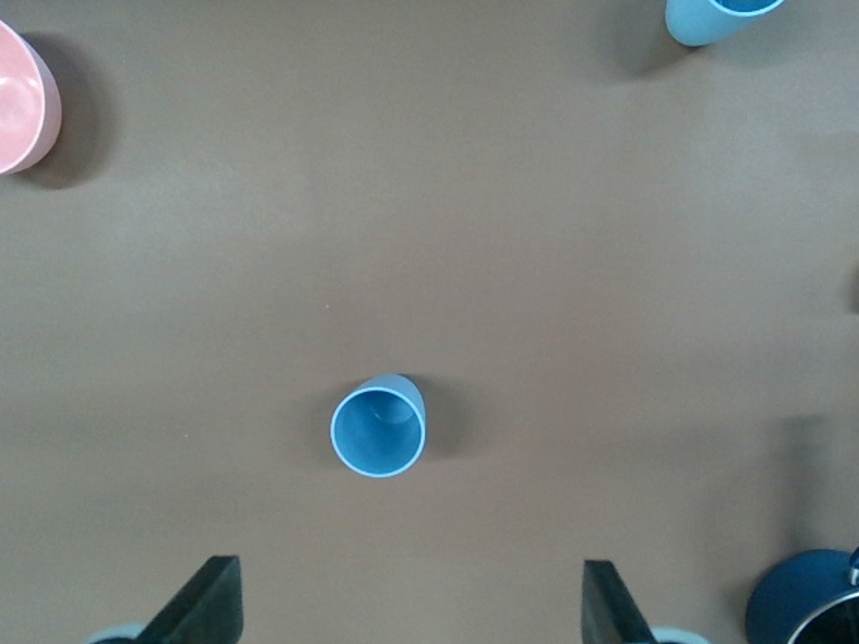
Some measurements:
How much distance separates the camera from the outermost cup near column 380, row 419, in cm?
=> Looks like 58.6 cm.
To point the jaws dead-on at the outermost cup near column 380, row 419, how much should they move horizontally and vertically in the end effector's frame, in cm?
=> You'd move 6.1 cm left and 4.6 cm down.
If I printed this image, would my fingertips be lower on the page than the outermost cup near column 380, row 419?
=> Yes.
